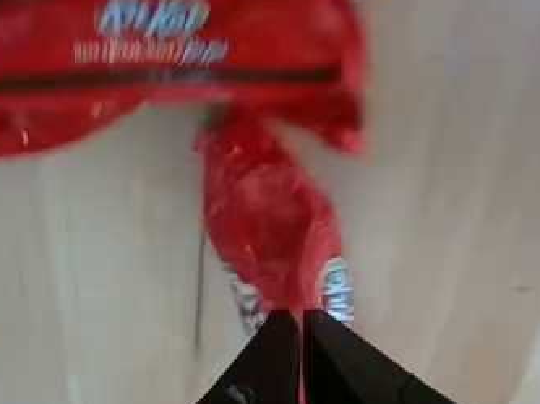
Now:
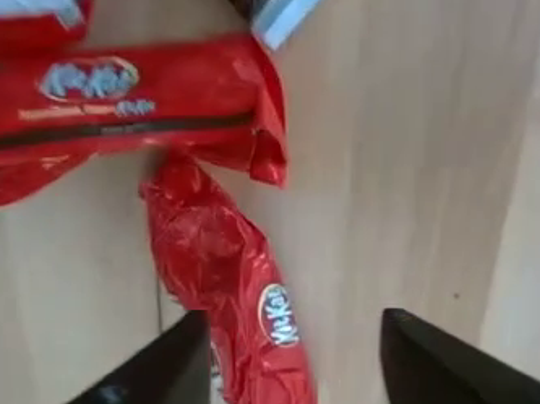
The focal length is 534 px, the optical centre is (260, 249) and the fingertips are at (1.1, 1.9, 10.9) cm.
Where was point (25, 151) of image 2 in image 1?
[75, 92]
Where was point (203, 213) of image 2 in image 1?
[270, 175]
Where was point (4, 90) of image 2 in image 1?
[55, 19]
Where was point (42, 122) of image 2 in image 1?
[97, 61]
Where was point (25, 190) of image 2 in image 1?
[69, 137]
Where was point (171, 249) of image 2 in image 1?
[232, 210]
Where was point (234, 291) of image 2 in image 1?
[297, 261]
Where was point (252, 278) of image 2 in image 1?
[315, 249]
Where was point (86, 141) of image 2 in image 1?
[145, 86]
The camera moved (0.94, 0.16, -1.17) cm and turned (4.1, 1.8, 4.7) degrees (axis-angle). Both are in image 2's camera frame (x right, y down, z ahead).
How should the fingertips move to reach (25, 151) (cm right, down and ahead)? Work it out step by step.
Same point in image 1: (75, 92)
Lens distortion: small
Corrected for the turn = (75, 92) rotated by (-4.1, -1.8, -4.7) degrees = (49, 147)
Parallax in x = 49 - 25 = 24 px
Pixels from centre = 49 - 260 = -211 px
Depth = (focal length * move right - pixels from centre * move ahead) / parallax = (534 * 0.94 - (-211) * (-1.17)) / 24 = (501.96 - 246.87) / 24 = 255.09 / 24 = 10.6 cm
Right of the camera = (x - centre x) * depth / focal length = (25 - 260) * 10.6 / 534 = -4.7 cm
Down from the camera = (y - centre y) * depth / focal length = (151 - 249) * 10.6 / 534 = -1.9 cm
Offset = (right, down, depth) - fingertips = (-4.7, -1.9, 10.6) - (1.1, 1.9, 10.9) = (-5.8, -3.8, -0.3) cm
Between the fingers? no
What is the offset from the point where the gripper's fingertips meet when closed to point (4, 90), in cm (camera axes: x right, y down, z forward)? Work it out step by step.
Same point in image 1: (55, 19)
Lens distortion: small
Corrected for the turn = (55, 19) rotated by (-4.1, -1.8, -4.7) degrees = (25, 78)
Parallax in x = 25 - 4 = 21 px
Pixels from centre = 25 - 260 = -235 px
Depth = (focal length * move right - pixels from centre * move ahead) / parallax = (534 * 0.94 - (-235) * (-1.17)) / 21 = (501.96 - 274.95) / 21 = 227.01 / 21 = 10.8 cm
Right of the camera = (x - centre x) * depth / focal length = (4 - 260) * 10.8 / 534 = -5.2 cm
Down from the camera = (y - centre y) * depth / focal length = (90 - 249) * 10.8 / 534 = -3.2 cm
Offset = (right, down, depth) - fingertips = (-5.2, -3.2, 10.8) - (1.1, 1.9, 10.9) = (-6.3, -5.1, -0.1) cm
Between the fingers? no
